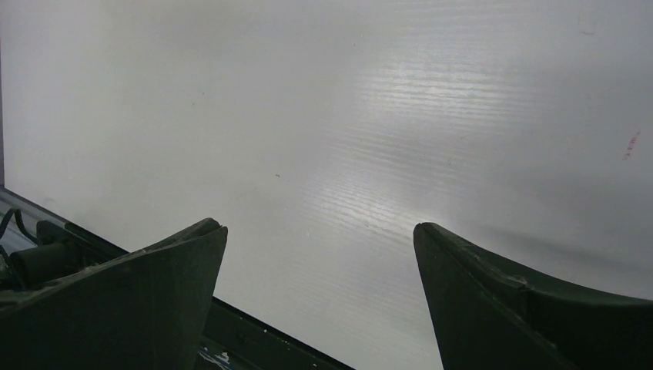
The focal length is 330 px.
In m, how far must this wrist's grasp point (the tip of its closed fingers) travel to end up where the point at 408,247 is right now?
0.119

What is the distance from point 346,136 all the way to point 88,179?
38.7 centimetres

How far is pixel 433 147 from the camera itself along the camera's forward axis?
23.0 centimetres

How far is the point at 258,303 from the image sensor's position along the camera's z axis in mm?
321

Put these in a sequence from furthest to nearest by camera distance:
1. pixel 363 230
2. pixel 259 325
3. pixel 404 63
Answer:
1. pixel 259 325
2. pixel 363 230
3. pixel 404 63

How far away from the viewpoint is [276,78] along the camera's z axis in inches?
11.25

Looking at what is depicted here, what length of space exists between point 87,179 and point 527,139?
511 millimetres

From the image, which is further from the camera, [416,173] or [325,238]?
[325,238]

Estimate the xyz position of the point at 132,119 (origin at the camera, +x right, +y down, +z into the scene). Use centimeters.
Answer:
(-22.5, -7.6, 38.7)

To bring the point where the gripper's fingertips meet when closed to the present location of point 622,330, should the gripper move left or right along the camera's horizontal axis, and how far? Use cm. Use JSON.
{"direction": "right", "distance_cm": 4.5}

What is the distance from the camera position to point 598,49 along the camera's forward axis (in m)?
0.183

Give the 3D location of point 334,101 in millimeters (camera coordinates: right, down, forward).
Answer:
(8, -65, 262)

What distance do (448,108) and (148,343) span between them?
0.210 metres

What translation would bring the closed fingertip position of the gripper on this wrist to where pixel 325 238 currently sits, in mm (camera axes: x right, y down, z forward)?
(4, 27, 128)

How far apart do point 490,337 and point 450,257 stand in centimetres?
2.9

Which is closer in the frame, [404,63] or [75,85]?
[404,63]

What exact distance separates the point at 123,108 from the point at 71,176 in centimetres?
16.1

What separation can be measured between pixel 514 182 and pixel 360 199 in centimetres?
10.6

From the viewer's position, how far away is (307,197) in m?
0.282

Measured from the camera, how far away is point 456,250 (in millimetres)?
104

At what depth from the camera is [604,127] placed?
18.5cm

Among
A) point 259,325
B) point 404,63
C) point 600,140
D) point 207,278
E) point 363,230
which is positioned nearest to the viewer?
point 207,278

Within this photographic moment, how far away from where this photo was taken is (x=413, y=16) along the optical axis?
0.748 ft

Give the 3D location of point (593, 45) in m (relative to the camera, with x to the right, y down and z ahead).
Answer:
(0.151, -0.078, 0.184)

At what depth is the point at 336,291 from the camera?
0.278m

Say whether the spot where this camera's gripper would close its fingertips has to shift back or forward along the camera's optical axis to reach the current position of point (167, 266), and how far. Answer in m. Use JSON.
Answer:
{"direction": "back", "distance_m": 0.054}

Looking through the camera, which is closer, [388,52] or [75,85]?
[388,52]
